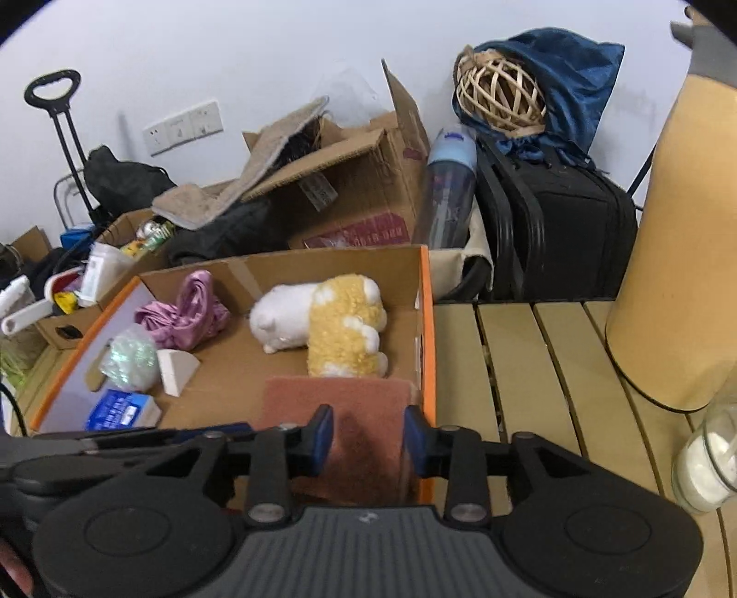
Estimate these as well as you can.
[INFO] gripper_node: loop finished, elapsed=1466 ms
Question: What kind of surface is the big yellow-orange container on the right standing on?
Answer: A slatted, light wood-coloured tabletop

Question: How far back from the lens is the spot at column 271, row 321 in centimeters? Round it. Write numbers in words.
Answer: Twenty-eight centimetres.

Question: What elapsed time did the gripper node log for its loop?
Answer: The gripper node logged an elapsed time of 1466 ms.

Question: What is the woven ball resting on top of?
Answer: A black bag or case, with blue fabric beside it

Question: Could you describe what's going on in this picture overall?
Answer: A black two-jawed gripper is at the bottom of the view, in front of an open cardboard box with an orange rim that holds plush toys, a shiny pink cloth and a few small items. The box sits on a slatted table beside a large yellow-orange container and a glass with something white in it. Behind it, more cardboard boxes, a bottle and black bags are piled against a pale wall with sockets.

